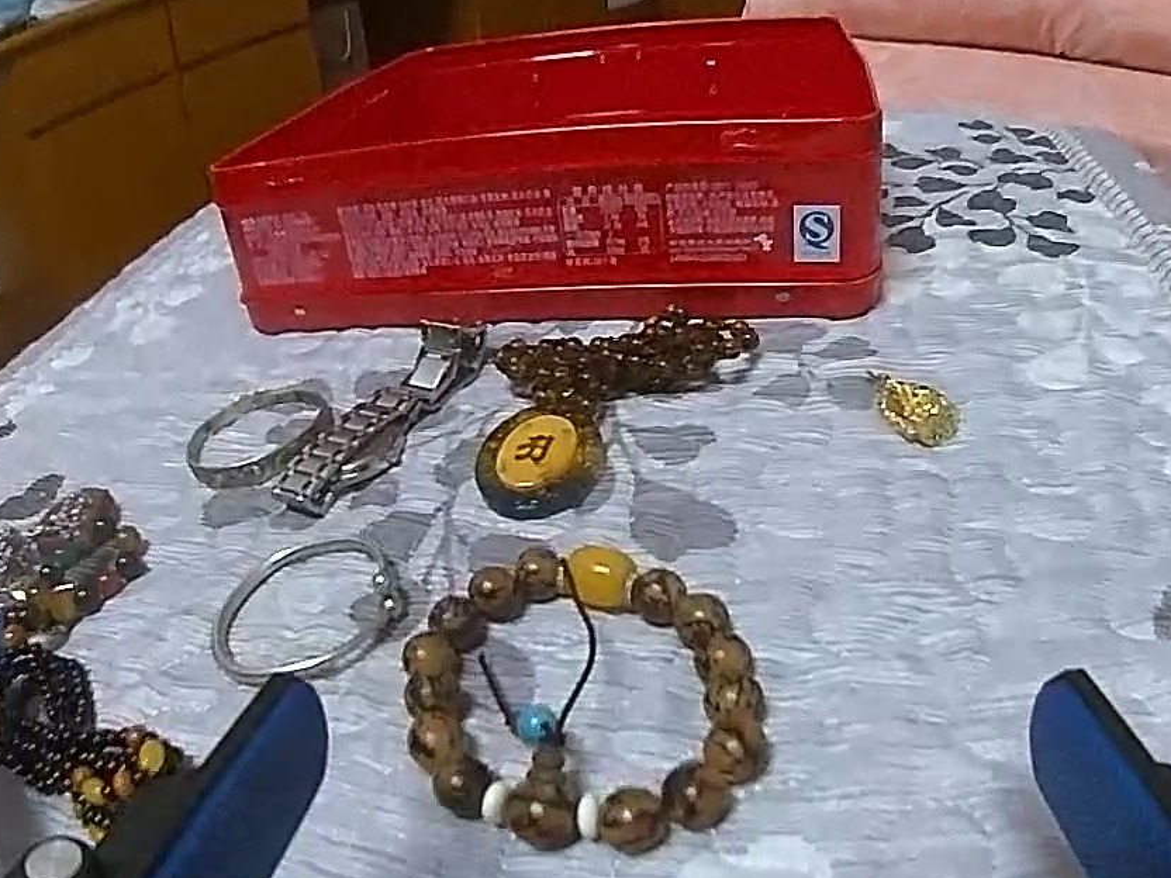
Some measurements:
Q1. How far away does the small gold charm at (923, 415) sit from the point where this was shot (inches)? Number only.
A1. 9.0

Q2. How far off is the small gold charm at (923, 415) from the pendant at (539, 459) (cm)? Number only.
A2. 10.3

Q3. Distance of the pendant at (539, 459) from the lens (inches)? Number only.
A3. 8.8

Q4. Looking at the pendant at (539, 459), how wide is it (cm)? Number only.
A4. 3.5

